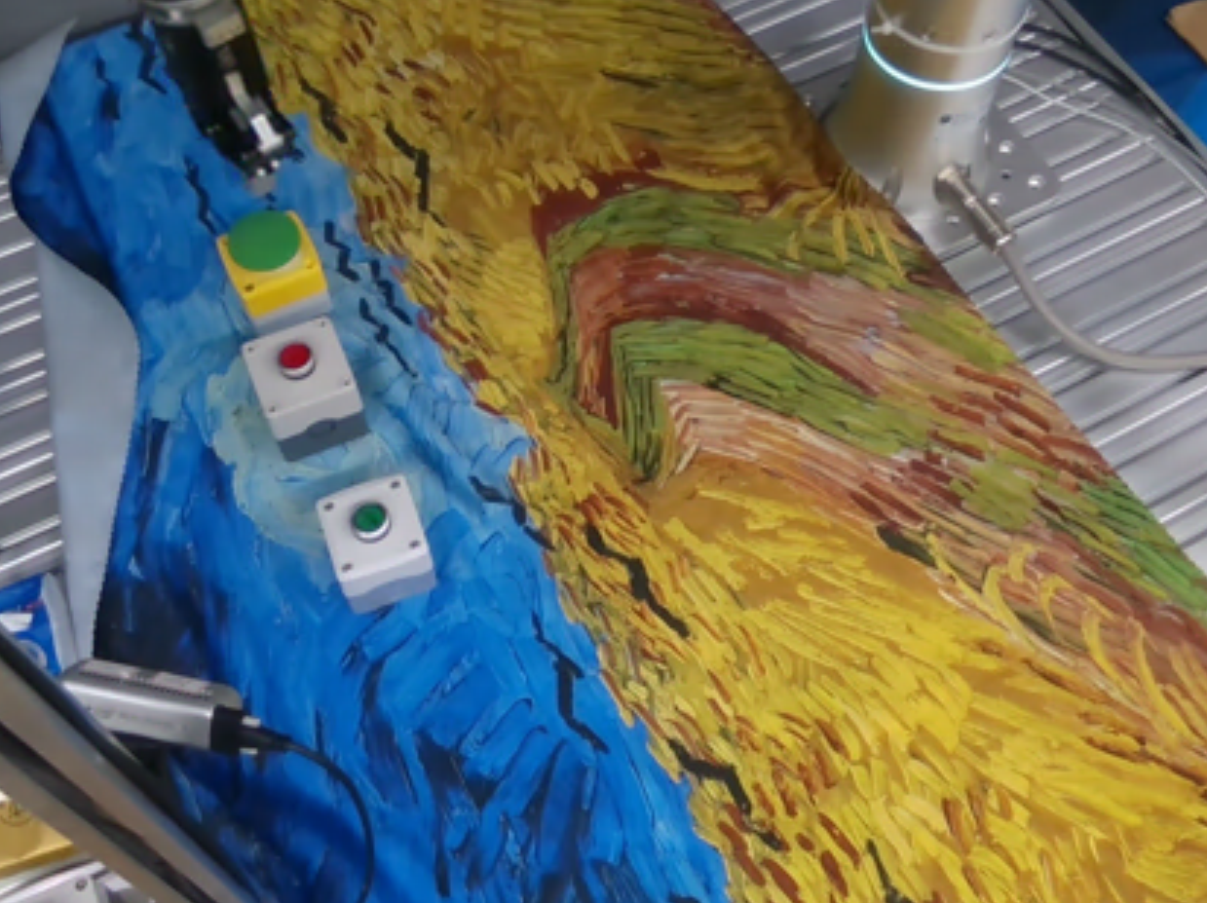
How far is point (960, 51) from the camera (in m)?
1.064
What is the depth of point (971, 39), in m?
1.053
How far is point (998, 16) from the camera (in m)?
1.036
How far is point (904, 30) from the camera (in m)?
1.071
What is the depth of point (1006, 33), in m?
1.063
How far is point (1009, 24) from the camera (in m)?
1.054
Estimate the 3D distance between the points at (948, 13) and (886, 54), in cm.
8.0
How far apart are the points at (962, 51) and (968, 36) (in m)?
0.016
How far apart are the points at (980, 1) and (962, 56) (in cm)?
5.9
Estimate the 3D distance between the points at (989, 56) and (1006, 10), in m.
0.049
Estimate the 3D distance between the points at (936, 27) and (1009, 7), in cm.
5.6
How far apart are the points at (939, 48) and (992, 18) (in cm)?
4.6
